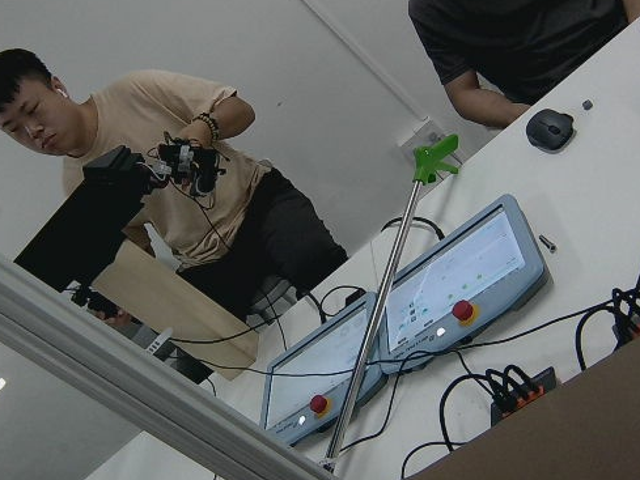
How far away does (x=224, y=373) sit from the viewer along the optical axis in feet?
4.595

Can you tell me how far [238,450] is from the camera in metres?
0.613

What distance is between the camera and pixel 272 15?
2.224m

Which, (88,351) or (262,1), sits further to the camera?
(262,1)

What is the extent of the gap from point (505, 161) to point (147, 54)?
1638 mm

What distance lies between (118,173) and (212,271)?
1.952ft

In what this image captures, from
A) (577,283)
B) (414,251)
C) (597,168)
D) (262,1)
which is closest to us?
(577,283)

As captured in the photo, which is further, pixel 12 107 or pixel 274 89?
pixel 274 89

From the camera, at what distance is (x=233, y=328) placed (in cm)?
139.9

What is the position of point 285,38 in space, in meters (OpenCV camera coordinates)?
(-0.129, -0.765, 2.268)

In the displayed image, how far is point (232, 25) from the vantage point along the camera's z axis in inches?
88.15

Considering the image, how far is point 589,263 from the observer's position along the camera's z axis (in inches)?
32.20

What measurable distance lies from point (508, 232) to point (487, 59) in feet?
2.442

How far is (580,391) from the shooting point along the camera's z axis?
0.581 metres

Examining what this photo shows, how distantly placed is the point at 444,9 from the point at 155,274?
93.7 cm

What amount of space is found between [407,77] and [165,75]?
1.138 meters

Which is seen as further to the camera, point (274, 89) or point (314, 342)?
point (274, 89)

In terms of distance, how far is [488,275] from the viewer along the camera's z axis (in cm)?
90.7

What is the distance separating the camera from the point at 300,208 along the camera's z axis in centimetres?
158.4

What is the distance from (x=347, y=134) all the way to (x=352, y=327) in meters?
1.493

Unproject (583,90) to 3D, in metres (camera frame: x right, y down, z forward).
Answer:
(0.462, -0.263, 1.073)

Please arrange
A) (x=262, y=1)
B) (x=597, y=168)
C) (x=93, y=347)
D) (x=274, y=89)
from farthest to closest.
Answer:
(x=274, y=89)
(x=262, y=1)
(x=597, y=168)
(x=93, y=347)

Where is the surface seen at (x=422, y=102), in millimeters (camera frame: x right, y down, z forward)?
(408, -551, 2420)
